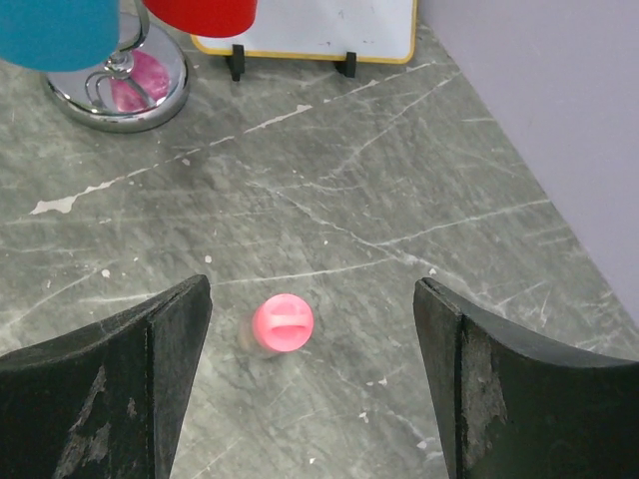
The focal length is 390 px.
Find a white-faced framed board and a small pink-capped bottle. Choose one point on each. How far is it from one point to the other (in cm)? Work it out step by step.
White-faced framed board: at (292, 29), depth ≈ 47.7 cm
Small pink-capped bottle: at (281, 326), depth ≈ 27.7 cm
Gap in the image plane ≈ 31.7 cm
Depth gap = 47.7 - 27.7 = 20.0 cm
Straight-line distance = √(gap in the image plane² + depth gap²) = √(31.7² + 20.0²) = 37.5 cm
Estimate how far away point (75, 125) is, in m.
0.40
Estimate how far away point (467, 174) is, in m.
0.55
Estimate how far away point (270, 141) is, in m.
0.47
